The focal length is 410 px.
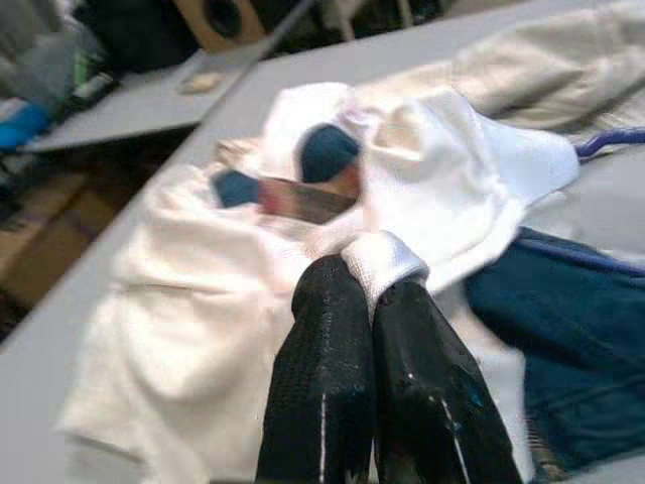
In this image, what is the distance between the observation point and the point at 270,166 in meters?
0.379

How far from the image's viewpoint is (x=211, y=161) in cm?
63.8

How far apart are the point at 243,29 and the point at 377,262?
102.9 centimetres

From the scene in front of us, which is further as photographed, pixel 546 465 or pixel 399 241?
pixel 546 465

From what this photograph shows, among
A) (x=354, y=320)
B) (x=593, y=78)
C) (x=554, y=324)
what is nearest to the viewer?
(x=354, y=320)

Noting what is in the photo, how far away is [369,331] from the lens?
7.0 centimetres

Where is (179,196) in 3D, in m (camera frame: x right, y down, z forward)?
(-0.117, -0.038, 0.328)

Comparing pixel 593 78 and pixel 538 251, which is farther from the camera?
pixel 593 78

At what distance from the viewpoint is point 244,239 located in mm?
268

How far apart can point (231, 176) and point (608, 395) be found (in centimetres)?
30.2

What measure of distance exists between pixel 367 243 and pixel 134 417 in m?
0.258

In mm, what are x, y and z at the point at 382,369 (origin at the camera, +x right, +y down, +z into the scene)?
(9, 20, 64)

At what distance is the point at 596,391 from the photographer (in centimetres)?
23.0

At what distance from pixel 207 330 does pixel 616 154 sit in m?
0.367

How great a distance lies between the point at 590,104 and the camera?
36.6cm

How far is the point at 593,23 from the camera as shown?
14.26 inches

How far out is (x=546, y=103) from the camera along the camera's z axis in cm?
38.6

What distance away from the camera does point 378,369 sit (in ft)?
0.212

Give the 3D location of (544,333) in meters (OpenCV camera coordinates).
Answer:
(0.125, 0.051, 0.232)

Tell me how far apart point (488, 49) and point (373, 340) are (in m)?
0.435

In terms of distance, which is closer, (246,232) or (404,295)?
(404,295)

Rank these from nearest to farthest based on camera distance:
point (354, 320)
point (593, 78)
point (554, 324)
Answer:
1. point (354, 320)
2. point (554, 324)
3. point (593, 78)

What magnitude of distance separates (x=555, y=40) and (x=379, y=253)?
1.346ft
